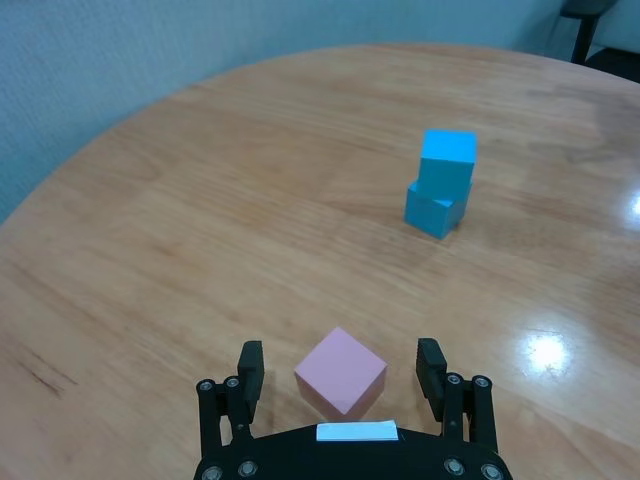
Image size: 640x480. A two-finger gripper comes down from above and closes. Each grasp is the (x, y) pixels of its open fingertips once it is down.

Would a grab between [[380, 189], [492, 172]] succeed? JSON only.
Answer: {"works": true}

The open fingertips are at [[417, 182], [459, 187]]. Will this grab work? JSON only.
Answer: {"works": false, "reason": "too_narrow"}

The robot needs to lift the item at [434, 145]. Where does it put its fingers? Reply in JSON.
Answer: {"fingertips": [[394, 178], [484, 191]]}

